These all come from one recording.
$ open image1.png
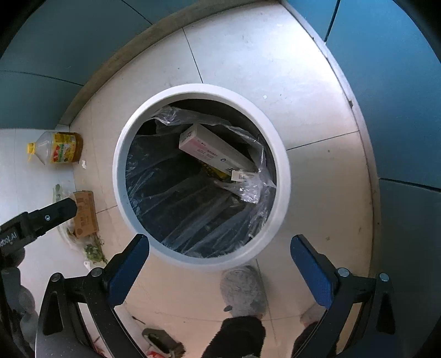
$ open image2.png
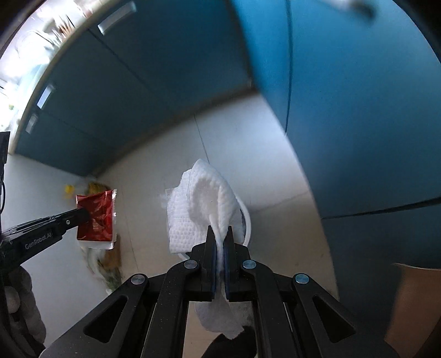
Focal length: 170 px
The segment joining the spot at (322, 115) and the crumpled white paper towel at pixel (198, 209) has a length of 13 in.
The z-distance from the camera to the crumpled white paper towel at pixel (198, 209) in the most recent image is 5 in.
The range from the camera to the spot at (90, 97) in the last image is 19 in.
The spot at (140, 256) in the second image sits 31 in from the camera.
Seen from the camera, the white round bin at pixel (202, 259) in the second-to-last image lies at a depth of 8 in.
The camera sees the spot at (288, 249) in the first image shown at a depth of 16 in.
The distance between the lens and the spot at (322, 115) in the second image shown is 11 in.
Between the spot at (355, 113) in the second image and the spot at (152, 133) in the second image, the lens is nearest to the spot at (355, 113) in the second image.
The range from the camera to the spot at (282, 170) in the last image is 26 in.
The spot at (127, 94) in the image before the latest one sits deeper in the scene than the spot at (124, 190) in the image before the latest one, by 11 in.
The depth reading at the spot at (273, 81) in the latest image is 18 in.
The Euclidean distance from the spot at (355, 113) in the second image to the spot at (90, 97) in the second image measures 33 in.
